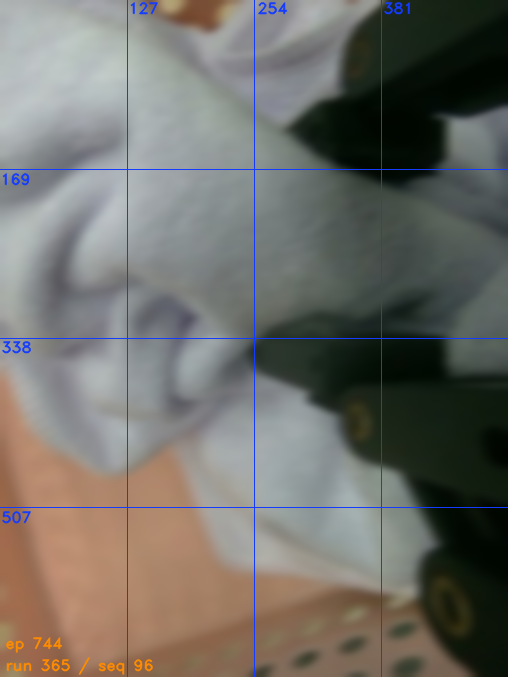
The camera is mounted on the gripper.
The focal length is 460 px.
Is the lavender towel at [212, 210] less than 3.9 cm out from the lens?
No.
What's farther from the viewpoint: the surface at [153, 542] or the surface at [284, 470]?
The surface at [153, 542].
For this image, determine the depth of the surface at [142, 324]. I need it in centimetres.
About 9.4 cm.
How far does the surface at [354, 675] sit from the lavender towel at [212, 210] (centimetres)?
About 13.3 cm.
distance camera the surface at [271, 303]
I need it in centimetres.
About 8.7 cm.
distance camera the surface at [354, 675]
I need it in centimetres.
About 13.3 cm.
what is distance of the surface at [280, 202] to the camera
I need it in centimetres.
About 7.6 cm.
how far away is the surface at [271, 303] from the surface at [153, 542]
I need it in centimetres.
About 14.8 cm.
